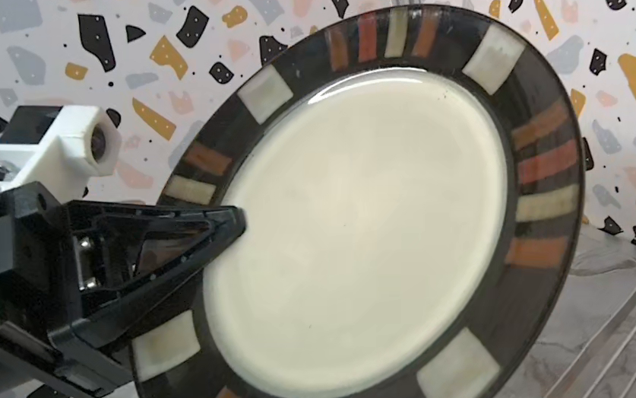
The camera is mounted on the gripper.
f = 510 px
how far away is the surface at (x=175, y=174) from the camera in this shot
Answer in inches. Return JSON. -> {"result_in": 12.3}
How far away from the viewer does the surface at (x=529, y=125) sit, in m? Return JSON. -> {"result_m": 0.198}
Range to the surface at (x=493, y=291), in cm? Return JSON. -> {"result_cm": 17.9}
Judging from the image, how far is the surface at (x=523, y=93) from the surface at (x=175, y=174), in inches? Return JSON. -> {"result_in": 7.8}
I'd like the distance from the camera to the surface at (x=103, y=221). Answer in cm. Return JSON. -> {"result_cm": 28.1}
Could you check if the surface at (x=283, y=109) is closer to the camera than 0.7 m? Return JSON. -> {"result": true}
